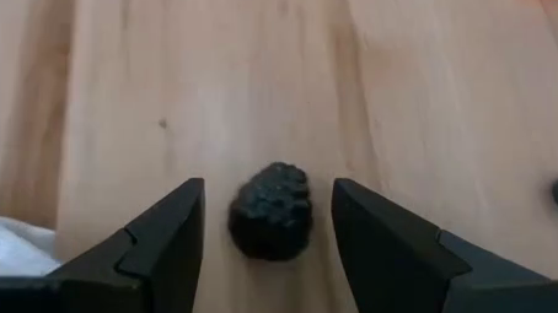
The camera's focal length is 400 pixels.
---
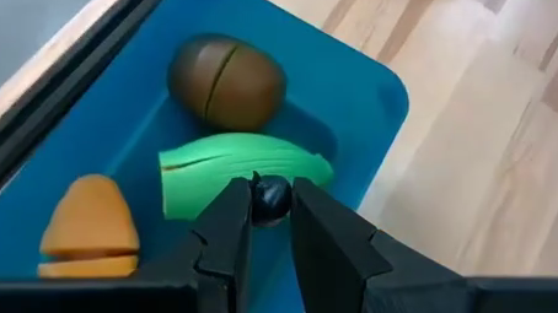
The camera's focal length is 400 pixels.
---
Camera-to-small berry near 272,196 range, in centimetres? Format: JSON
{"estimate_cm": 10}
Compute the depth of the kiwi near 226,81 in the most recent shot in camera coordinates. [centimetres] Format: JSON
{"estimate_cm": 21}
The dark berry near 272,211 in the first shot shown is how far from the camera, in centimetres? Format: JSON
{"estimate_cm": 11}
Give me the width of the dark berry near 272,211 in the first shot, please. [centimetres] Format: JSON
{"estimate_cm": 2}
